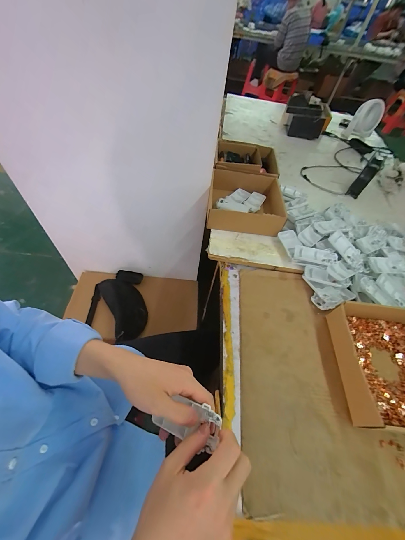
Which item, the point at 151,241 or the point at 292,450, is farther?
the point at 151,241

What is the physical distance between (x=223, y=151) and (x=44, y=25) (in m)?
0.52

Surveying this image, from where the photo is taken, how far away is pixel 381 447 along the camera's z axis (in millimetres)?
360

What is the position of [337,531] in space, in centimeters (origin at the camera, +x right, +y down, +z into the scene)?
(18.3, 35.5, 29.9)

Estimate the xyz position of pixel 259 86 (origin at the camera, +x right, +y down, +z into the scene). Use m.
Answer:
(0.553, -1.784, 2.142)

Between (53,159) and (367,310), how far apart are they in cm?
82.9

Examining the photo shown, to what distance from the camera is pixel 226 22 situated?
0.904 ft

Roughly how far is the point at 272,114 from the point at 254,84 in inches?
64.06

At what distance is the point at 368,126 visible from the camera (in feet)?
3.35

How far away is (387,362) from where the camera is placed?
440 mm

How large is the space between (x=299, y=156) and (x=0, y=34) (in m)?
0.90

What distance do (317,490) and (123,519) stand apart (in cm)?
31.2

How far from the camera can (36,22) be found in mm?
372

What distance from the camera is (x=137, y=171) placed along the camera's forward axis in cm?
59.1

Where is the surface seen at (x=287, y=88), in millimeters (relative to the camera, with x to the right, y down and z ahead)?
(830, -1776, 2164)

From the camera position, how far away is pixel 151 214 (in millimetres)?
699

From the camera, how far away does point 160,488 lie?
0.22 meters

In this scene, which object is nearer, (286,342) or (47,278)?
(286,342)

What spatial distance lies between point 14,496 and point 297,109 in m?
1.31

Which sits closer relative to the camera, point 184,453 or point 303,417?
point 184,453

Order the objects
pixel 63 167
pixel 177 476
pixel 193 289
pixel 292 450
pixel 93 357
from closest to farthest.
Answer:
pixel 177 476
pixel 93 357
pixel 292 450
pixel 63 167
pixel 193 289

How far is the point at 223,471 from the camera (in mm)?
212

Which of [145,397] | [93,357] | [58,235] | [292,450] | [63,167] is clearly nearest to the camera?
[145,397]
